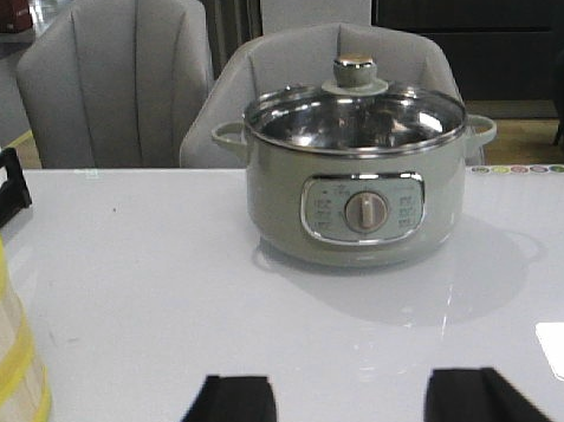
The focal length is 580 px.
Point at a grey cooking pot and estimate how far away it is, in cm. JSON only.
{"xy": [355, 157], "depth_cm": 53.3}
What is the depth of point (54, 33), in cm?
137.7
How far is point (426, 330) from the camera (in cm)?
52.9
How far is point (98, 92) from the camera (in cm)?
144.5
